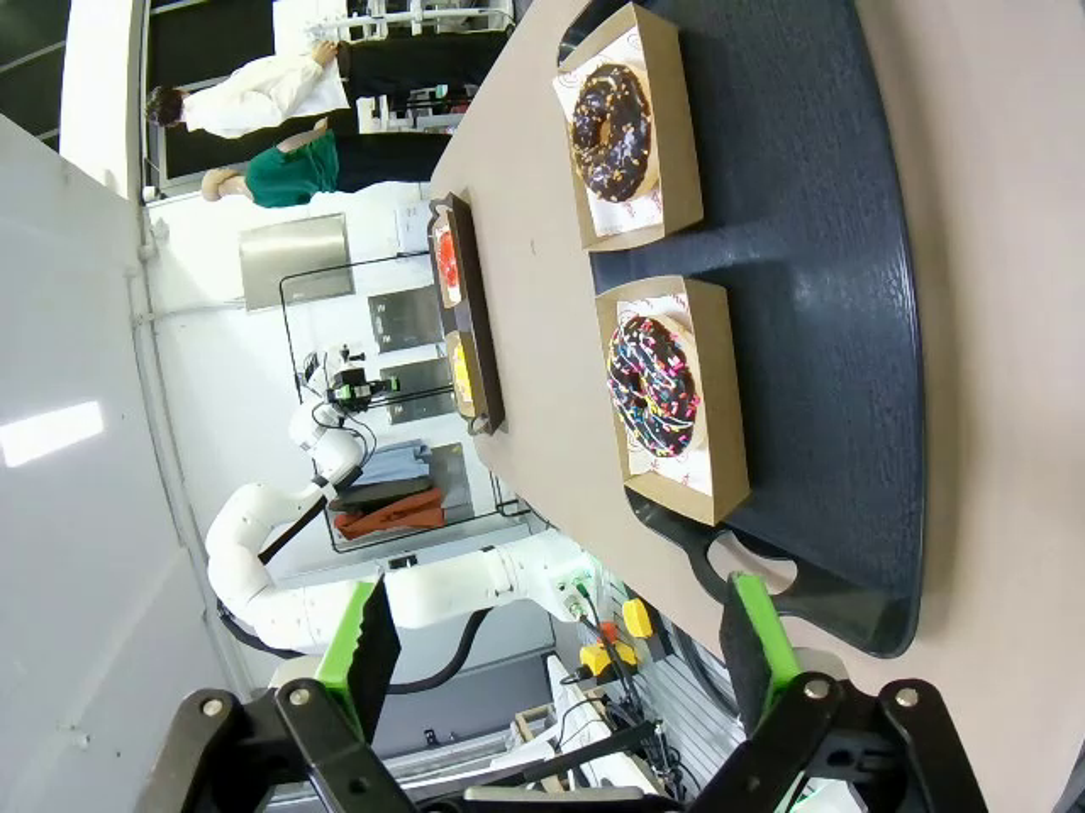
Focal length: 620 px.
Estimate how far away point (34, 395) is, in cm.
206.9
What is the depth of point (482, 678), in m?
4.591
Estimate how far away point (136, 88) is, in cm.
316.7
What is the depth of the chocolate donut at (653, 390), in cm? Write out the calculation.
Actual size: about 9.0 cm
Opposite edges: (630, 319), (675, 454)
Size in the image = sqrt((675 - 630)^2 + (454 - 319)^2) = 142 px
Depth = focal length * actual size / size in the image = 620 * 9.0 / 142 = 39.3 cm
